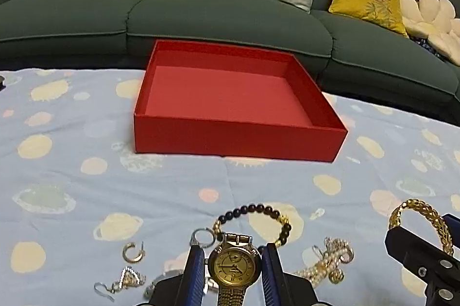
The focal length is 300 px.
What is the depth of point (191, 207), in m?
0.273
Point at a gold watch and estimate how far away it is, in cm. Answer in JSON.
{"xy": [235, 261], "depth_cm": 11.4}
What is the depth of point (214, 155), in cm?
32.7
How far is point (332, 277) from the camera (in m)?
0.241
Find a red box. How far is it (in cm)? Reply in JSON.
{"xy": [208, 99], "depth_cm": 41.7}
